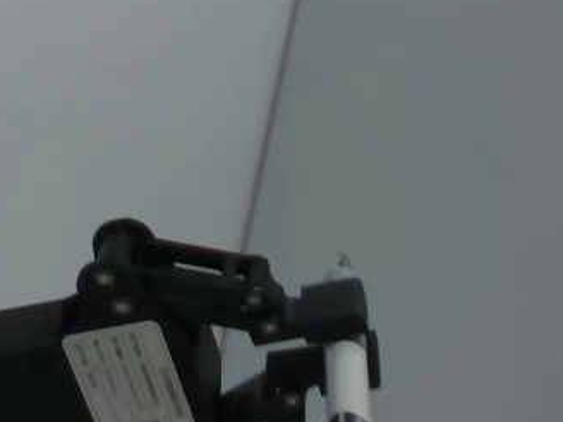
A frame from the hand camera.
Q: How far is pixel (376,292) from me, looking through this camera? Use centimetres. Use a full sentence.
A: Pixel (376,292) sits 77.8 cm from the camera.
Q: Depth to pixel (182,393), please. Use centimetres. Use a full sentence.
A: Along the camera's viewing axis, pixel (182,393) is 30.1 cm out.
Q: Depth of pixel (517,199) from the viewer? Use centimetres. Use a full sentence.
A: The depth at pixel (517,199) is 70.4 cm.
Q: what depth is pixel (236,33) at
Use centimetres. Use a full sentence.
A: Measured from the camera, pixel (236,33) is 94.6 cm away.
